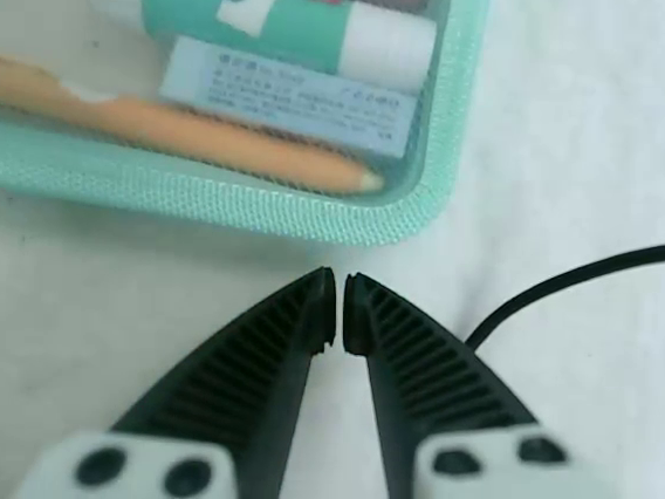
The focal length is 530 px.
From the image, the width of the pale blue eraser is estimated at 0.8 inches.
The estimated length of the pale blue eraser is 2.9 inches.
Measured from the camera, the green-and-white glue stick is 6.2 inches away.
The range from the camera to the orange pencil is 6.1 inches.
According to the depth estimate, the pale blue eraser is 6.3 inches from the camera.
